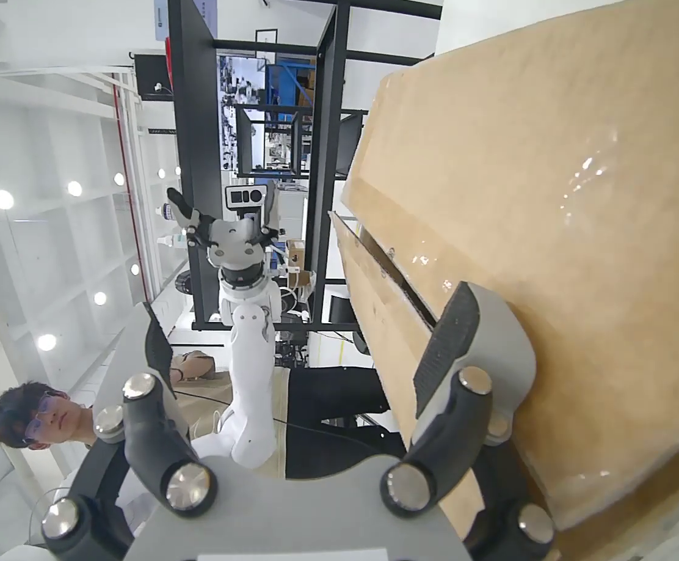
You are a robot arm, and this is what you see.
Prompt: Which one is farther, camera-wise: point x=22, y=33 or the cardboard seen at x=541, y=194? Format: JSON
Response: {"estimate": "point x=22, y=33"}

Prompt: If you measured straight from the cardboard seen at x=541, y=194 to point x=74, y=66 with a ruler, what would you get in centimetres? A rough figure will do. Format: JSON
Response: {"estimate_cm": 406}

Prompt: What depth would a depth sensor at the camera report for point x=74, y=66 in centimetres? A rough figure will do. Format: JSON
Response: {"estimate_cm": 244}

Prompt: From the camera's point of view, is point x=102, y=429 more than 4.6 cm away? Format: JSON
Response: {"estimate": true}

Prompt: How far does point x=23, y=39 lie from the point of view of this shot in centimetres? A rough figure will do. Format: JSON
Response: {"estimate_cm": 222}

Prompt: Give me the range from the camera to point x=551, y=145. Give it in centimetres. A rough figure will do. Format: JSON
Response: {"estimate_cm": 9}

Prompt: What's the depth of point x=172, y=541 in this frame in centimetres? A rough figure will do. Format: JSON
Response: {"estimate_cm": 5}

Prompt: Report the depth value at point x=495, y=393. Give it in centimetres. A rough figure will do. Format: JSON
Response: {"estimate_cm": 8}

